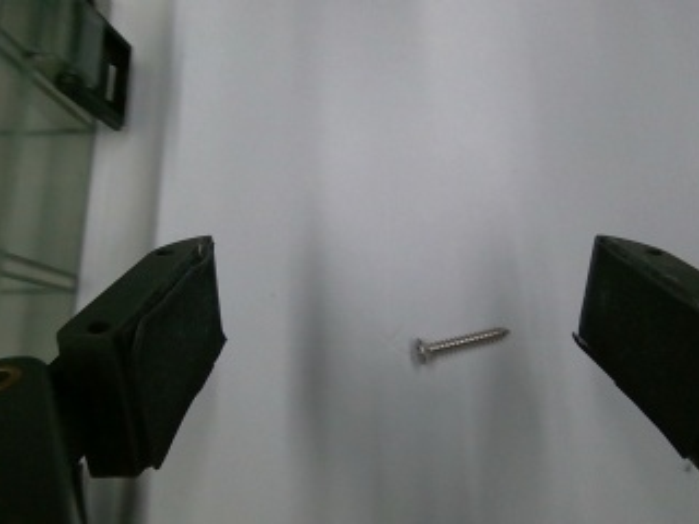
I want the one farther from the camera, pixel (169,308) or pixel (429,422). -> Of pixel (169,308) and pixel (429,422), the one farther from the camera is pixel (429,422).
Which one's further back, pixel (90,374) or pixel (258,326)? -> Comparing pixel (90,374) with pixel (258,326), the object at greater depth is pixel (258,326).
distance from camera to pixel (529,461), in mm? -> The estimated depth of pixel (529,461) from the camera is 119 millimetres.
Depth reading at pixel (697,260), in mm? -> Pixel (697,260) appears at a camera distance of 127 millimetres.
